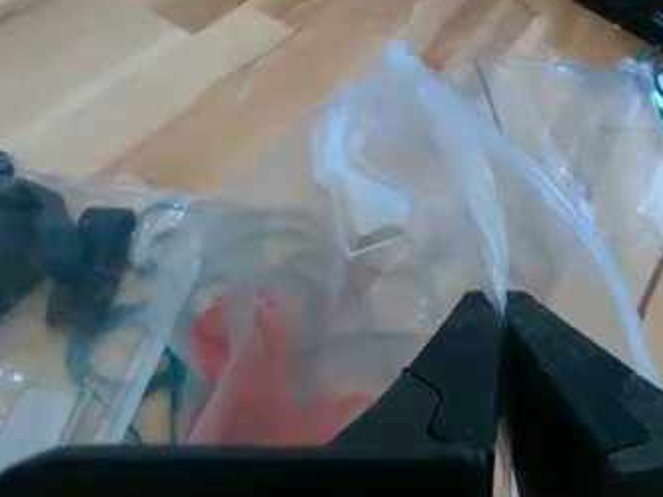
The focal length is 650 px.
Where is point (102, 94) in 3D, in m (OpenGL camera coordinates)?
(-0.122, 0.084, -0.364)

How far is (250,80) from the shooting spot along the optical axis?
394mm

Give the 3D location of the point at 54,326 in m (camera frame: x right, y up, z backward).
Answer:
(-0.110, -0.031, -0.279)

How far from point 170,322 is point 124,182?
8.6 centimetres

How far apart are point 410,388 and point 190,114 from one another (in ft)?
1.056

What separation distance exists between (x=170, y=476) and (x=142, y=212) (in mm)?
295

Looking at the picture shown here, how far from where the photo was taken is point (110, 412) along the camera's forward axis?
26.3 centimetres

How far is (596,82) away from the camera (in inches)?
18.40

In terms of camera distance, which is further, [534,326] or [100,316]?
[100,316]

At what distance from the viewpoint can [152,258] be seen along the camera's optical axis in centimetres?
30.5

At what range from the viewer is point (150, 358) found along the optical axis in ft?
0.909

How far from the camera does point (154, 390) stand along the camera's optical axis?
0.896 ft

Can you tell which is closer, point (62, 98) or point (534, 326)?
point (534, 326)

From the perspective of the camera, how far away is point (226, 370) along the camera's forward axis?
0.928ft

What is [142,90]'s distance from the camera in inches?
14.59

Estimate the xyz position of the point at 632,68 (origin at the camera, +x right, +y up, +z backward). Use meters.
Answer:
(0.243, 0.145, -0.488)

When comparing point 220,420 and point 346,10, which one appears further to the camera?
point 346,10

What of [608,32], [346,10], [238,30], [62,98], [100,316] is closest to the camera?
[100,316]

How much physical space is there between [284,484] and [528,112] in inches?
16.96

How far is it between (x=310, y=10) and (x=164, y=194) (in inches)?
7.57

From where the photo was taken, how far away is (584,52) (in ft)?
1.603

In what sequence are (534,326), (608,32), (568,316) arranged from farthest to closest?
(608,32), (568,316), (534,326)

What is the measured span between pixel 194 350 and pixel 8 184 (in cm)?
9.9
